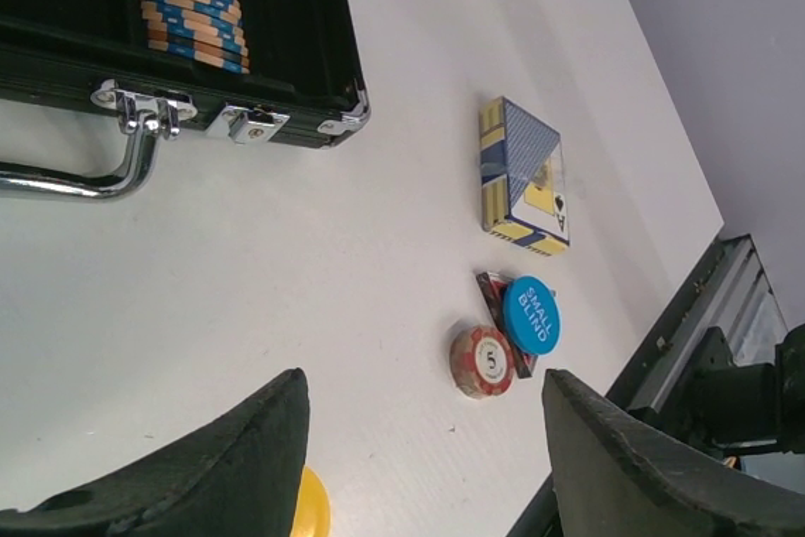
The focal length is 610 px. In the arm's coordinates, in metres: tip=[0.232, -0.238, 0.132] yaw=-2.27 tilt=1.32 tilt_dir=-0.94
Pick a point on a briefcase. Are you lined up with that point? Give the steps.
Briefcase: at (82, 40)
Going straight down, the gripper lands at: (209, 437)
Offset right in the picture ≈ -0.077 m
Offset up in the picture ≈ 0.116 m
Picture right, in the arm's axes = (cos(yaw), sin(yaw)) = (cos(-2.27), sin(-2.27)) = (-0.644, -0.765)
Picture up, in the arm's axes = (-sin(yaw), cos(yaw)) = (0.765, -0.644)
Move = offset right × picture right + offset up × picture up = -0.077 × (-0.644, -0.765) + 0.116 × (0.765, -0.644) = (0.138, -0.016) m
Goal = tip + move = (0.232, -0.238) + (0.138, -0.016) = (0.370, -0.254) m
Length of the move = √(0.138² + (-0.016)²) = 0.139 m
Lined up (within 0.02 m)? 0.139 ≥ 0.02, so no
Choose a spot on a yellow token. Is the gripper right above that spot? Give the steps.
Yellow token: at (311, 520)
Going straight down, the gripper lands at: (209, 437)
Offset right in the picture ≈ 0.046 m
Offset up in the picture ≈ -0.030 m
Picture right, in the arm's axes = (cos(yaw), sin(yaw)) = (cos(-2.27), sin(-2.27)) = (-0.644, -0.765)
Picture up, in the arm's axes = (-sin(yaw), cos(yaw)) = (0.765, -0.644)
Move = offset right × picture right + offset up × picture up = 0.046 × (-0.644, -0.765) + (-0.030) × (0.765, -0.644) = (-0.053, -0.016) m
Goal = tip + move = (0.232, -0.238) + (-0.053, -0.016) = (0.179, -0.254) m
Length of the move = √((-0.053)² + (-0.016)²) = 0.055 m
Lined up (within 0.02 m)? 0.055 ≥ 0.02, so no
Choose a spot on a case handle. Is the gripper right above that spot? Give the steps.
Case handle: at (148, 113)
Going straight down, the gripper lands at: (209, 437)
Offset right in the picture ≈ -0.052 m
Offset up in the picture ≈ 0.105 m
Picture right, in the arm's axes = (cos(yaw), sin(yaw)) = (cos(-2.27), sin(-2.27)) = (-0.644, -0.765)
Picture up, in the arm's axes = (-sin(yaw), cos(yaw)) = (0.765, -0.644)
Move = offset right × picture right + offset up × picture up = -0.052 × (-0.644, -0.765) + 0.105 × (0.765, -0.644) = (0.114, -0.028) m
Goal = tip + move = (0.232, -0.238) + (0.114, -0.028) = (0.346, -0.266) m
Length of the move = √(0.114² + (-0.028)²) = 0.117 m
Lined up (within 0.02 m)? 0.117 ≥ 0.02, so no
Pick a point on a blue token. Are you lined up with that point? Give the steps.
Blue token: at (531, 308)
Going straight down, the gripper lands at: (209, 437)
Offset right in the picture ≈ 0.188 m
Offset up in the picture ≈ 0.095 m
Picture right, in the arm's axes = (cos(yaw), sin(yaw)) = (cos(-2.27), sin(-2.27)) = (-0.644, -0.765)
Picture up, in the arm's axes = (-sin(yaw), cos(yaw)) = (0.765, -0.644)
Move = offset right × picture right + offset up × picture up = 0.188 × (-0.644, -0.765) + 0.095 × (0.765, -0.644) = (-0.048, -0.205) m
Goal = tip + move = (0.232, -0.238) + (-0.048, -0.205) = (0.184, -0.443) m
Length of the move = √((-0.048)² + (-0.205)²) = 0.211 m
Lined up (within 0.02 m)? 0.211 ≥ 0.02, so no
